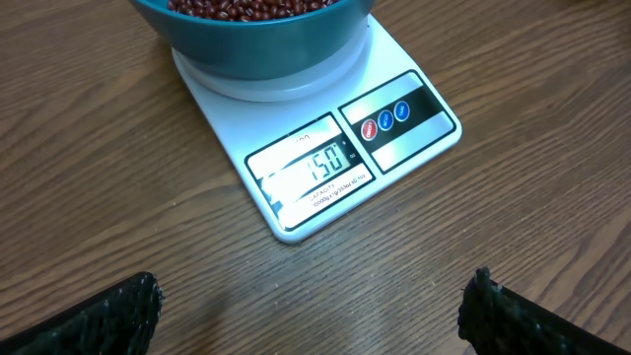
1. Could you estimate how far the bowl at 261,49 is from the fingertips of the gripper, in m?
The bowl at 261,49 is 0.120 m away.
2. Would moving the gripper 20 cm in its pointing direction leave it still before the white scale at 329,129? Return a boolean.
False
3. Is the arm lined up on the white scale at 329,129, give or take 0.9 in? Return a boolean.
True
